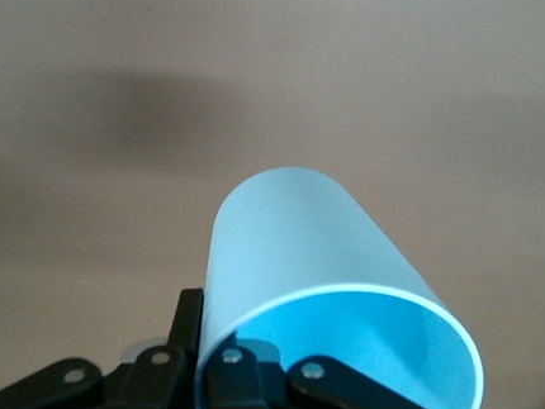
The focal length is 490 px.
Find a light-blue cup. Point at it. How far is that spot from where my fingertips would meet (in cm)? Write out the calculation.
Where the fingertips would meet: at (209, 313), depth ≈ 16.4 cm
Light-blue cup: at (307, 277), depth ≈ 11.8 cm
Ahead = object depth - fingertip depth = 11.8 - 16.4 = -4.6 cm
Right of the fingertips ≈ 2.7 cm
Down from the fingertips ≈ -2.5 cm
Straight-line distance = √(ahead² + right² + down²) = √((-4.6)² + 2.7² + (-2.5)²) = 5.9 cm
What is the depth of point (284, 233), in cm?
14.4
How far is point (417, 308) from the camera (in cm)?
15.9
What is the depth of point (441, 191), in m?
0.40
